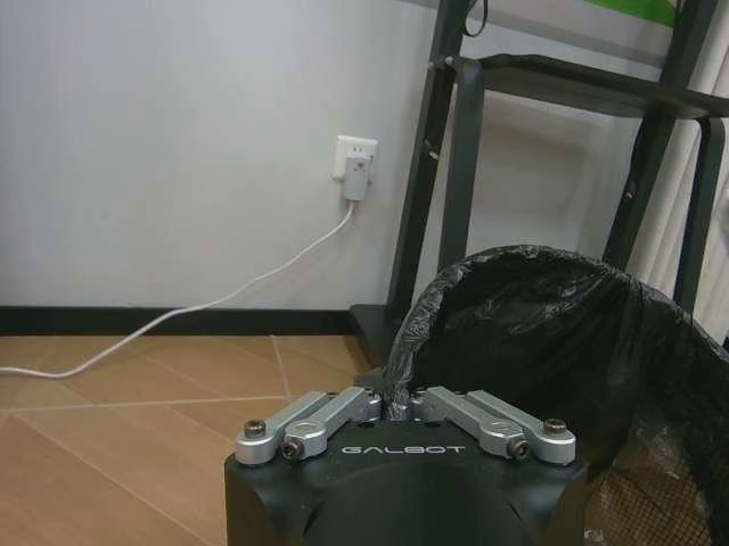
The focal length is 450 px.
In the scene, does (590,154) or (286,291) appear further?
(590,154)

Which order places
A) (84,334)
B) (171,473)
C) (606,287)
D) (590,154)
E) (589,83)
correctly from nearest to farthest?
(606,287)
(171,473)
(589,83)
(84,334)
(590,154)

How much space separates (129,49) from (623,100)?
846mm

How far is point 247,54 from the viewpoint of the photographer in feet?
2.58

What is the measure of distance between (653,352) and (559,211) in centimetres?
95.3

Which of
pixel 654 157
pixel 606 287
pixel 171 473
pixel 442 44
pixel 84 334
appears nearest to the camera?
pixel 606 287

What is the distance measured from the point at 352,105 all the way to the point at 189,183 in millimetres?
345

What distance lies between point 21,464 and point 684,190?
1.32 meters

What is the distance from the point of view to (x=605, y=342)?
250 millimetres

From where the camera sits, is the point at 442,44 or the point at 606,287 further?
the point at 442,44

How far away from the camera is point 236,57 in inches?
30.78

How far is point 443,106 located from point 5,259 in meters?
0.82

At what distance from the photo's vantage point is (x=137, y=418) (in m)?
0.67

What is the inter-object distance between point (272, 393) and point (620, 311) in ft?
2.11

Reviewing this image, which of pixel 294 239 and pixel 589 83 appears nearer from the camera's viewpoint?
pixel 589 83

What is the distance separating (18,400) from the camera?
666 millimetres

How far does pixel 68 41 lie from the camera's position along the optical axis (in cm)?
70.4

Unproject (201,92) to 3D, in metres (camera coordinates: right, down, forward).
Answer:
(-0.291, -0.332, 0.784)

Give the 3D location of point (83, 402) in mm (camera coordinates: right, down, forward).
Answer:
(-434, 186, 685)

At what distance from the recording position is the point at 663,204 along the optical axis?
1028 mm

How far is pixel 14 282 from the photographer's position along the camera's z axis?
31.60 inches

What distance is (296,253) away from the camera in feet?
3.10

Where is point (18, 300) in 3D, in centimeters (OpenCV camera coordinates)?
(-63.7, 3.6, 81.6)
